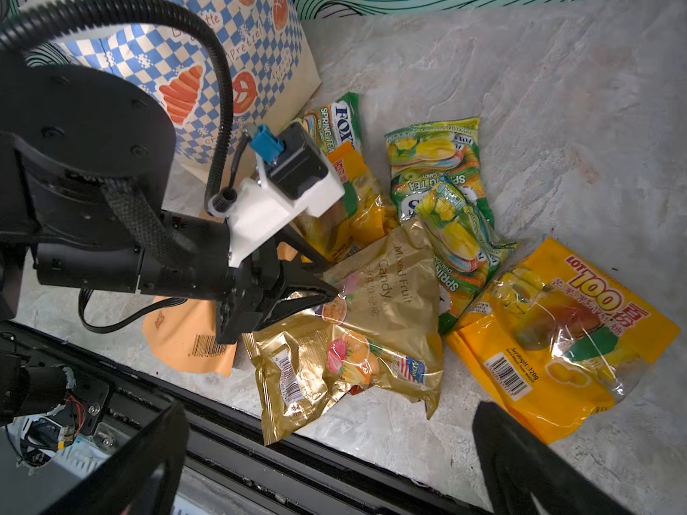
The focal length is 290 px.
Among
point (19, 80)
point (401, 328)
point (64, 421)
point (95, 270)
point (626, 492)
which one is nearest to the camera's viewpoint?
point (19, 80)

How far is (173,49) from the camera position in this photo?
0.276 m

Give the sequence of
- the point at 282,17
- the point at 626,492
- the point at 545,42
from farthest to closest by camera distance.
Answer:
the point at 545,42 → the point at 282,17 → the point at 626,492

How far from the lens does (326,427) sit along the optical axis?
36.7cm

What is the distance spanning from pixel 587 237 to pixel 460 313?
186mm

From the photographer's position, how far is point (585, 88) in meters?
0.440

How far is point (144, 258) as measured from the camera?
170 millimetres

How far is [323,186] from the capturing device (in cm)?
18.4

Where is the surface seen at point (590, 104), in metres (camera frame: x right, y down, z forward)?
(0.354, -0.208, 0.432)

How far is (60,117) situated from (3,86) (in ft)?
0.057

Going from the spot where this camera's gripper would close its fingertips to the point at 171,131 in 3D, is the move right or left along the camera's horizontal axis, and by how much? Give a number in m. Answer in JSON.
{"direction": "left", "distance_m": 0.075}

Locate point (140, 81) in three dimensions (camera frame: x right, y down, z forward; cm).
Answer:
(-21.2, -17.1, 28.9)

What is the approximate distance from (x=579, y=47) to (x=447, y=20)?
0.702 ft

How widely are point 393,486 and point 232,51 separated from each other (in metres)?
0.497

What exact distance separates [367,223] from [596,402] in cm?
27.6

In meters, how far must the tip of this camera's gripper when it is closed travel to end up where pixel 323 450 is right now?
0.318

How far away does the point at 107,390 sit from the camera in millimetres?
428

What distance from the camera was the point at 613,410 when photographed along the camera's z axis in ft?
1.058

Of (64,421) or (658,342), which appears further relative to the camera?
(64,421)

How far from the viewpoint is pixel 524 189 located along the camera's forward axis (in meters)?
0.412

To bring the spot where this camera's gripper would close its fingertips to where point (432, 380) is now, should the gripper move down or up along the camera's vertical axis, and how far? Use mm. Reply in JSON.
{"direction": "down", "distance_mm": 57}

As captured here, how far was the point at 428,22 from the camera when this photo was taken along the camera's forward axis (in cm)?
54.2

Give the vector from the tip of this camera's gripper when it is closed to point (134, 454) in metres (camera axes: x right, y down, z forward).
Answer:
(-0.045, -0.004, -0.027)

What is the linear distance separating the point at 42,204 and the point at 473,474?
418mm

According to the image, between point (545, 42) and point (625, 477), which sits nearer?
point (625, 477)

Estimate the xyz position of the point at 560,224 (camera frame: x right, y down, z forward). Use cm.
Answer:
(27.9, -4.1, 38.9)

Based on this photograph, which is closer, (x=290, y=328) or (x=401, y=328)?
(x=401, y=328)
